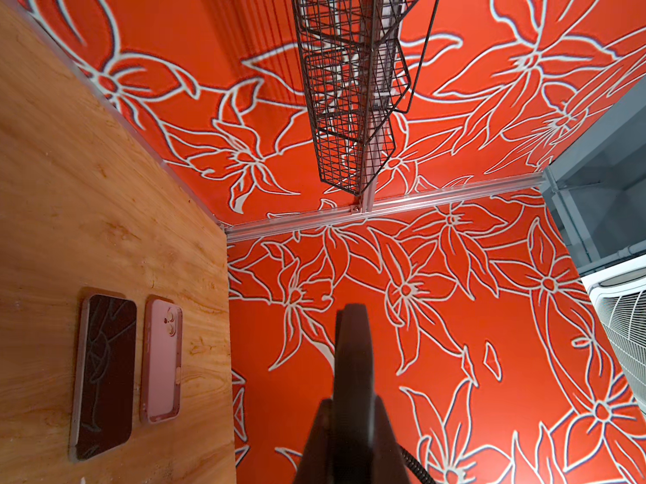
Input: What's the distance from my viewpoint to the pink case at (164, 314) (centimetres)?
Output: 42.5 centimetres
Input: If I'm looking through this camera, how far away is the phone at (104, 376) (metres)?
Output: 0.302 metres
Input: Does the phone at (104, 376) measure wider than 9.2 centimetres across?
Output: no
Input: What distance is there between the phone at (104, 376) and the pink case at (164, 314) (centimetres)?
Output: 12.9 centimetres
